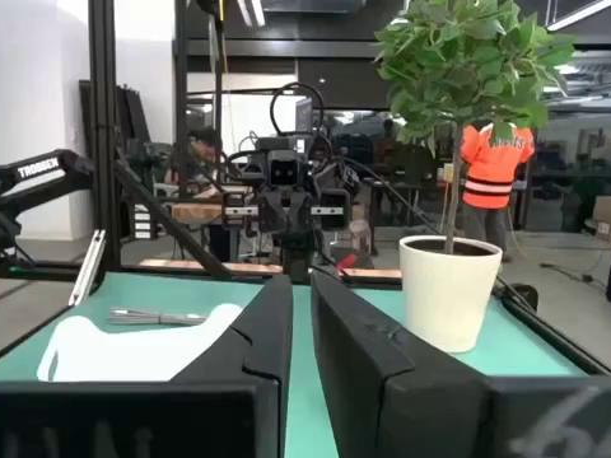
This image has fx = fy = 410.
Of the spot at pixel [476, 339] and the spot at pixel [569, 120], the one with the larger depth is the spot at pixel [569, 120].
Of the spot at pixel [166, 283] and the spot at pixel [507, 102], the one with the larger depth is the spot at pixel [166, 283].
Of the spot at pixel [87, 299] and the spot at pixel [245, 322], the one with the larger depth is the spot at pixel [87, 299].
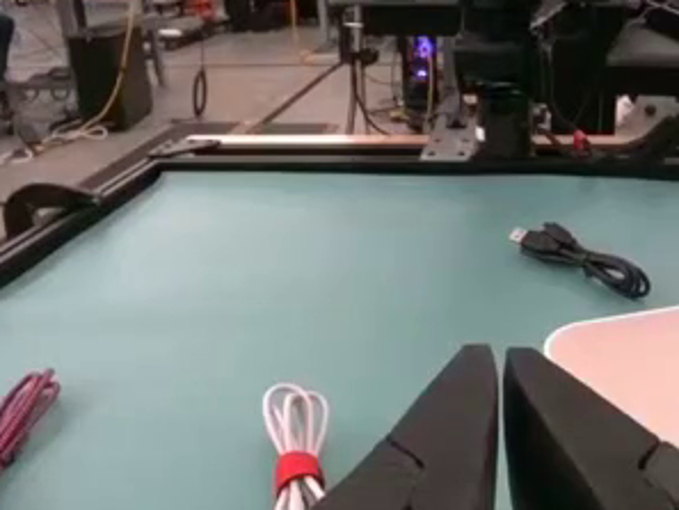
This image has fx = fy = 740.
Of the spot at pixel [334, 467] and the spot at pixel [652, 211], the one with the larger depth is the spot at pixel [652, 211].
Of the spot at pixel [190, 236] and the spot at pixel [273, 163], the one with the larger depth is the spot at pixel [273, 163].
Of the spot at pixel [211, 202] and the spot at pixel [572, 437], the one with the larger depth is the spot at pixel [211, 202].
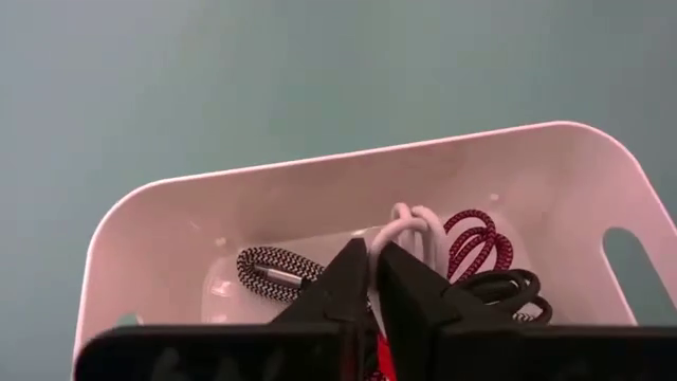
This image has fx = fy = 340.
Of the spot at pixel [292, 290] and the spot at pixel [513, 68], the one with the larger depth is the spot at pixel [513, 68].
